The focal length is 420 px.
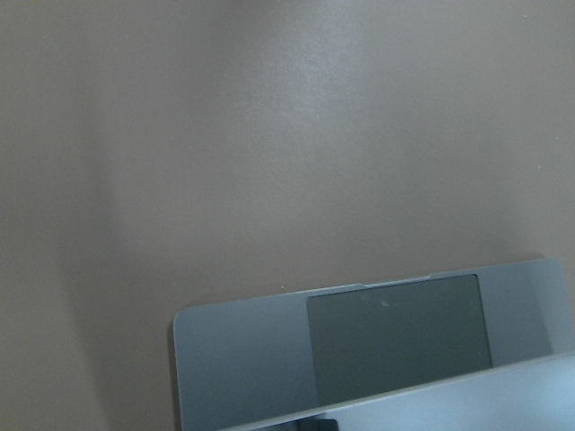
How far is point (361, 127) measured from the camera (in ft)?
1.032

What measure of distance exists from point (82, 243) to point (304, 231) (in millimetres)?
140

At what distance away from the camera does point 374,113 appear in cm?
31.9

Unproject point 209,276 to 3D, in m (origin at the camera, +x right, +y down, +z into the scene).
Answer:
(-0.050, 0.037, 0.268)

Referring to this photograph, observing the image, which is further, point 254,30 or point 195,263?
point 254,30

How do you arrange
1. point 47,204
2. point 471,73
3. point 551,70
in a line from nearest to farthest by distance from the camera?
point 47,204, point 471,73, point 551,70

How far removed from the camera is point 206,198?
0.899ft

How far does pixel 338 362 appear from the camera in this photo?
27.5 cm

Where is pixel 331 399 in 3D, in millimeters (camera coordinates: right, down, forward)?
(28, 117, 270)

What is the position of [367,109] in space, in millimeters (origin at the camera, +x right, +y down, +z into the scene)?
(61, -83, 318)

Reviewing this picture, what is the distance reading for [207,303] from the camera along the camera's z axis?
265 mm

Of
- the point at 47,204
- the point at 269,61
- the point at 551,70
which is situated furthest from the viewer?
the point at 551,70

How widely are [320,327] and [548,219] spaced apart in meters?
0.226

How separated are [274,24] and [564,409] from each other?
32.2 cm

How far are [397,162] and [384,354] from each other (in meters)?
0.140

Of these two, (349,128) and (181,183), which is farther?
(349,128)

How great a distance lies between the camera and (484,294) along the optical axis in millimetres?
315

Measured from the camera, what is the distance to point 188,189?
0.891ft

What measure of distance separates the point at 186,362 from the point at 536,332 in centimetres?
26.5

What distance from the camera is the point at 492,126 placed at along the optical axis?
1.150 ft

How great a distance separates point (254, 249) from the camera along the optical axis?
0.278 meters

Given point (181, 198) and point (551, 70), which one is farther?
point (551, 70)

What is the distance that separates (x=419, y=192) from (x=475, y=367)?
0.134m
